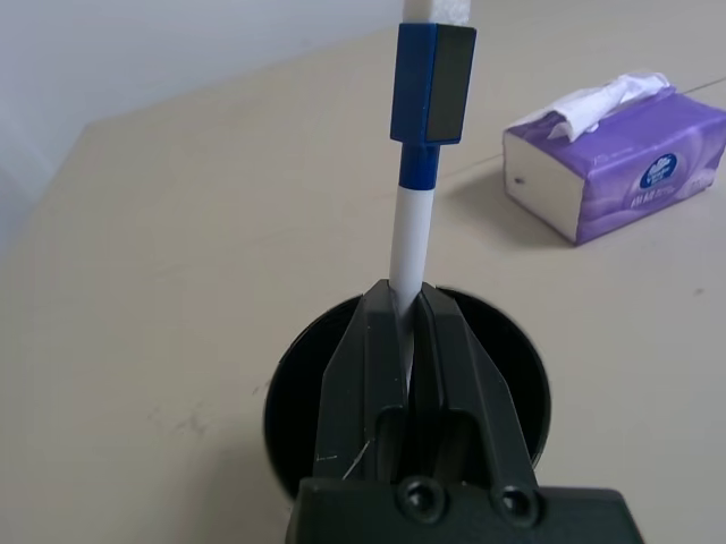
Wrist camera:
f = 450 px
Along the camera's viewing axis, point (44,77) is 814 mm out.
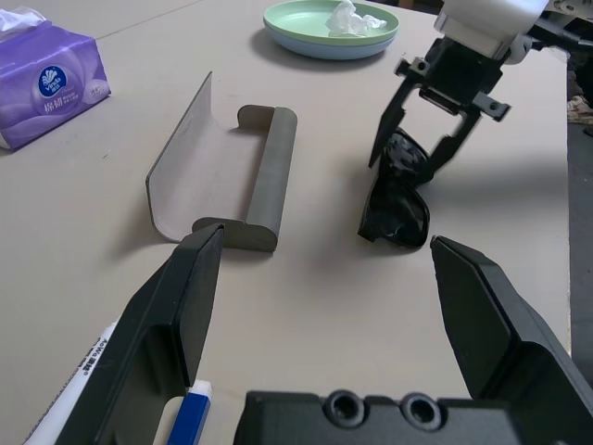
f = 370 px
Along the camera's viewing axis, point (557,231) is 292 mm out.
